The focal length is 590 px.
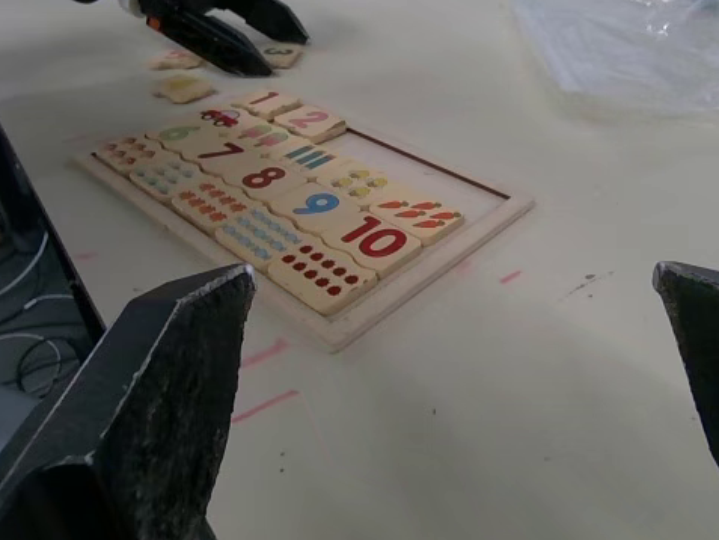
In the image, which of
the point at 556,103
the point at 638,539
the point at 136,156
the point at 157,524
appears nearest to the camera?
the point at 157,524

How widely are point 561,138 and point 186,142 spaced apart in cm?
20.5

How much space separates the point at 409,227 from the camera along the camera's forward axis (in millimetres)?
247

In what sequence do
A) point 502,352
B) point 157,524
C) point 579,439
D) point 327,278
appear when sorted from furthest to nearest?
point 327,278, point 502,352, point 579,439, point 157,524

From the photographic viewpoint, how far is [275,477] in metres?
0.165

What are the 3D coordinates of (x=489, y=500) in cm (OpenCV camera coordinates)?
(3.4, 6.1, 15.6)

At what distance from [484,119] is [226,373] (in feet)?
0.939

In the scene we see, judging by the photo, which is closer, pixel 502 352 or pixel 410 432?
pixel 410 432

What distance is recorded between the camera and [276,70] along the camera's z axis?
1.344 feet

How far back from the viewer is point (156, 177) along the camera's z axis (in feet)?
0.948

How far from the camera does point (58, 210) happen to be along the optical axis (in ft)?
0.916

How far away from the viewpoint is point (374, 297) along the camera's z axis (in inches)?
8.53

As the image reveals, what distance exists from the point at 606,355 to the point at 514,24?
37.3 centimetres

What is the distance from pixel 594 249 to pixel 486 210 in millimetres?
51

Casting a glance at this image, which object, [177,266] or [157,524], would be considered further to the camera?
[177,266]

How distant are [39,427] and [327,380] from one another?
134 millimetres

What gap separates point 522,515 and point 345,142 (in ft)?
0.724

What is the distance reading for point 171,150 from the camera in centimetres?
31.2

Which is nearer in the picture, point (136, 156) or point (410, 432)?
point (410, 432)

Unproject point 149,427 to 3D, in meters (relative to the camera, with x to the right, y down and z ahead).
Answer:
(-0.023, 0.017, 0.066)

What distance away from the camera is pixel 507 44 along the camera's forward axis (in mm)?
439

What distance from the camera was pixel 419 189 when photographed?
27.9 cm

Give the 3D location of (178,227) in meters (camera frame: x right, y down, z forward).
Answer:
(-0.078, -0.019, 0.258)
